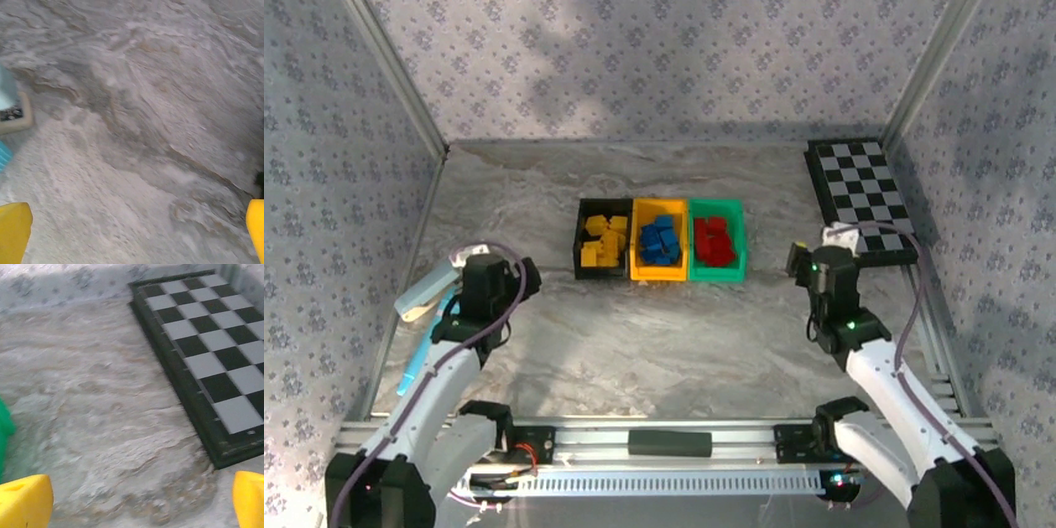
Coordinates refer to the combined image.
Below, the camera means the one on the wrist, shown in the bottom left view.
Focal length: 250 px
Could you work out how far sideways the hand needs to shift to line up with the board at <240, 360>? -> right: 13.3 centimeters
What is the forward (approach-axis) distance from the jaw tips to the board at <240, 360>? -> 24.3 centimeters
